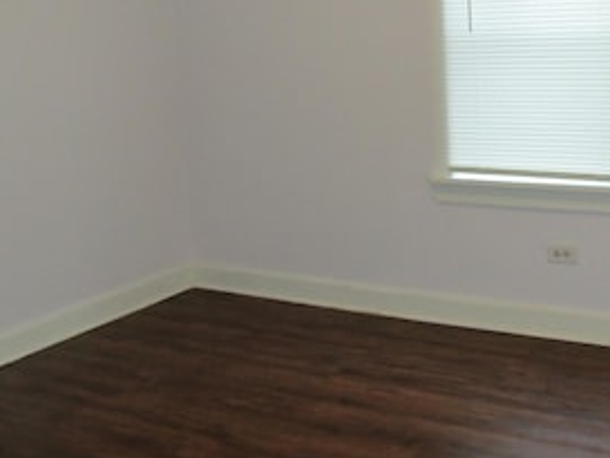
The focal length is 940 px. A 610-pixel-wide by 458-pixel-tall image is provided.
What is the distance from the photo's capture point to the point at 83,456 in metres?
3.42

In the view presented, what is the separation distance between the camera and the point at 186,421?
11.9ft

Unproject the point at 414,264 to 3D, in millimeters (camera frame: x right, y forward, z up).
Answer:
(523, 4451, -168)

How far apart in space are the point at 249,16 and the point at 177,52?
0.51 m

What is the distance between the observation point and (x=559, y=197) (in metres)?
3.93

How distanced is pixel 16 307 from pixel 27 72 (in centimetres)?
104

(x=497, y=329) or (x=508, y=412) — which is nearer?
(x=508, y=412)

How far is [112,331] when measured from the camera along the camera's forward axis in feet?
15.3

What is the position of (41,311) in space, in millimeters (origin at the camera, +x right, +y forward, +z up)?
(-1178, 4487, -365)

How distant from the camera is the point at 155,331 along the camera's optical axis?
4.62 meters

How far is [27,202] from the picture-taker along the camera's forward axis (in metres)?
4.36

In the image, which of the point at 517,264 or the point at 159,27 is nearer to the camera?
the point at 517,264

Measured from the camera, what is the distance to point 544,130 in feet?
12.9

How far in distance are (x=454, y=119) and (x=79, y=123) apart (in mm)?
1764

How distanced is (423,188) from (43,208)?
172cm

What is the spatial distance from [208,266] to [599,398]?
2.41 m

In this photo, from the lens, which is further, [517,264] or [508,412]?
[517,264]

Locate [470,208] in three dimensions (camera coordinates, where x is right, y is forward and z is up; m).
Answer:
(0.75, 4.22, 0.09)

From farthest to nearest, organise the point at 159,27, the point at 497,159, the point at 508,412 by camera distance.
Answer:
the point at 159,27
the point at 497,159
the point at 508,412

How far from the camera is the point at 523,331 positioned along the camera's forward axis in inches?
164

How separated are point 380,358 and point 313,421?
62 centimetres

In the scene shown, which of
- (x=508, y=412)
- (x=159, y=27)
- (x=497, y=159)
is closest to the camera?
(x=508, y=412)

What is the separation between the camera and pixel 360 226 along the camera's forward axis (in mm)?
4575
